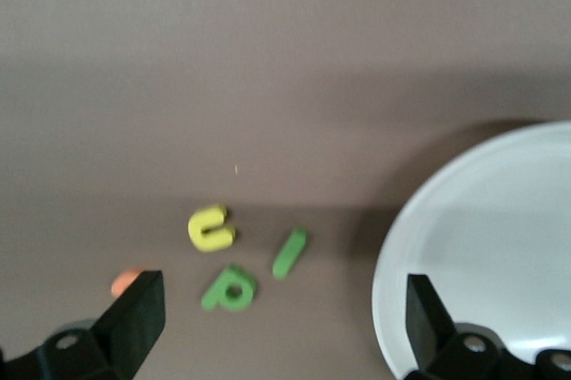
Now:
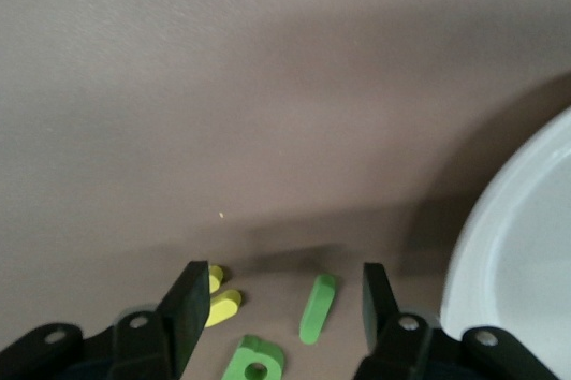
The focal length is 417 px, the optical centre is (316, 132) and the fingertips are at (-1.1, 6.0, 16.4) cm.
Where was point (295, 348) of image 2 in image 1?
[267, 280]
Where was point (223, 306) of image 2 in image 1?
[222, 236]
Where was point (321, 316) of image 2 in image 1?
[291, 260]
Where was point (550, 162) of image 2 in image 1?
[458, 185]
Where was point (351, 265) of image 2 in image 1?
[320, 225]
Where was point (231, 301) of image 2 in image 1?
[228, 233]
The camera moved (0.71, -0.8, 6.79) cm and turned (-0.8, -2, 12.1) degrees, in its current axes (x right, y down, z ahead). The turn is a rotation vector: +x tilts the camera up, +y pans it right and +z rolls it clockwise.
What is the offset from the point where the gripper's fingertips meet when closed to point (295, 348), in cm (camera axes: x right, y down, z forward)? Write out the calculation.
Same point in image 1: (267, 280)
Lens distortion: small
With the camera's turn undone = (267, 280) rotated by (0.8, 2, -12.1) degrees = (313, 279)
Disparity in y = 279 - 348 = -69 px
Pixels from centre = 279 - 132 = 147 px
Depth = (focal length · move down - pixels from centre · move ahead) / disparity = (417 · (-0.8) - 147 · 6.79) / (-69) = (-333.6 - 998.13) / (-69) = -1331.73 / (-69) = 19.3 cm
Right of the camera = (x - centre x) · depth / focal length = (295 - 316) · 19.3 / 417 = -1.0 cm
Down from the camera = (y - centre y) · depth / focal length = (348 - 132) · 19.3 / 417 = 10.0 cm
From the fingertips = (right, down, depth) - fingertips = (-1.0, 10.0, 19.3) - (-1.1, 6.0, 16.4) = (0.1, 4.0, 2.9) cm
Would closing now pinch that exact spot? no
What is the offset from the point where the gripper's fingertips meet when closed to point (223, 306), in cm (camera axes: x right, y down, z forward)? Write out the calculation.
Same point in image 1: (222, 236)
Lens distortion: small
With the camera's turn undone = (222, 236) rotated by (0.8, 2, -12.1) degrees = (260, 245)
Disparity in y = 245 - 306 = -61 px
Pixels from centre = 245 - 132 = 113 px
Depth = (focal length · move down - pixels from centre · move ahead) / disparity = (417 · (-0.8) - 113 · 6.79) / (-61) = (-333.6 - 767.27) / (-61) = -1100.87 / (-61) = 18.0 cm
Right of the camera = (x - centre x) · depth / focal length = (223 - 316) · 18.0 / 417 = -4.0 cm
Down from the camera = (y - centre y) · depth / focal length = (306 - 132) · 18.0 / 417 = 7.5 cm
From the fingertips = (right, down, depth) - fingertips = (-4.0, 7.5, 18.0) - (-1.1, 6.0, 16.4) = (-2.9, 1.5, 1.6) cm
Would closing now pinch that exact spot? maybe
